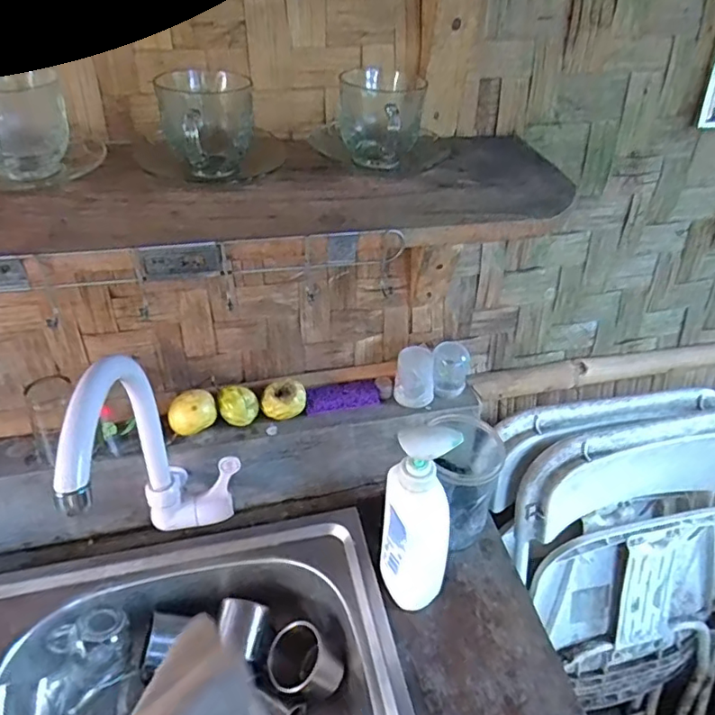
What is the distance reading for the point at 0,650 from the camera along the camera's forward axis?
59.9 centimetres

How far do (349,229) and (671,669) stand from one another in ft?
3.436

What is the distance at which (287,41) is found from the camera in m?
0.547

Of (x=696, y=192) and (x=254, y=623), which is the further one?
(x=696, y=192)

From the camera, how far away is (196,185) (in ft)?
1.619

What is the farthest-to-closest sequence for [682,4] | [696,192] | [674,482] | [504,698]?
[674,482], [696,192], [682,4], [504,698]

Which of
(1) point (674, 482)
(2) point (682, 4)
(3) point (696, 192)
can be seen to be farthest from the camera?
(1) point (674, 482)

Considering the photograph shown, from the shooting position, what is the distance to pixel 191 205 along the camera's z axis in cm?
46.8

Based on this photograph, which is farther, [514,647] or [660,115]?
[660,115]

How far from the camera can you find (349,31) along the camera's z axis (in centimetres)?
55.5

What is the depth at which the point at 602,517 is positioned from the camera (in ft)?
2.905

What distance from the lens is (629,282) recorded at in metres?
0.801

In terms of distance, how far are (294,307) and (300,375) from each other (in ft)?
0.327

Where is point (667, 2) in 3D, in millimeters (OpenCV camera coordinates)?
(350, -400, 631)

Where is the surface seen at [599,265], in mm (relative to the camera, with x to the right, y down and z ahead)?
(335, -128, 776)

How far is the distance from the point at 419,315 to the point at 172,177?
1.172 ft

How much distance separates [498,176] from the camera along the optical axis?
546 mm

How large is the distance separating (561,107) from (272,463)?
55.2 centimetres

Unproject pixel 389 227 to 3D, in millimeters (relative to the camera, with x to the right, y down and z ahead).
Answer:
(26, -107, 462)

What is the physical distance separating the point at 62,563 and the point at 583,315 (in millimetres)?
764

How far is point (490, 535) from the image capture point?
71.7cm

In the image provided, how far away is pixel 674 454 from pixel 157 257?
821 mm

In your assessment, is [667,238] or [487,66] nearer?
[487,66]
